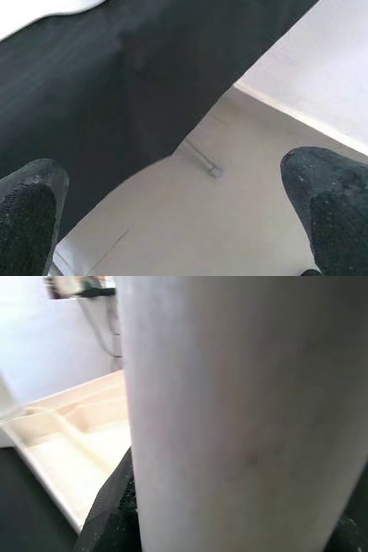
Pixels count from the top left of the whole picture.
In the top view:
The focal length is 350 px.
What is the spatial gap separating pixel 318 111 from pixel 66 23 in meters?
0.878

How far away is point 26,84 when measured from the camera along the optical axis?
0.702 feet

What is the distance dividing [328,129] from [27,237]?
1.034 m

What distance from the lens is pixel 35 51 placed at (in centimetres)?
22.7

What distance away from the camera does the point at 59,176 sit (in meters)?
0.086

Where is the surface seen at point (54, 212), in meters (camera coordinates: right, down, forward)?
(-0.031, 0.017, 0.080)

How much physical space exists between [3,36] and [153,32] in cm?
10.6

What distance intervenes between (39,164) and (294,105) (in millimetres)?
1038

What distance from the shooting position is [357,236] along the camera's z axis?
7.1cm

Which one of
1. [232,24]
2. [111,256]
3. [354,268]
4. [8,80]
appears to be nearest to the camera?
[354,268]

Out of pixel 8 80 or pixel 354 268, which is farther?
pixel 8 80

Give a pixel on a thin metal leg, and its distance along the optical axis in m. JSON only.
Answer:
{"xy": [203, 163], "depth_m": 0.963}

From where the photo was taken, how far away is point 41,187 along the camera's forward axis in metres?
0.076

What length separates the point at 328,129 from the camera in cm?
100.8

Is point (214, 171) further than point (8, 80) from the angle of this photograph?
Yes

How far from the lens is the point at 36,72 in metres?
0.219

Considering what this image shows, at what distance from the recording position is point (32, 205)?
0.239 feet

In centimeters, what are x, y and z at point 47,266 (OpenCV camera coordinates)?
(-3.2, 3.1, 8.2)
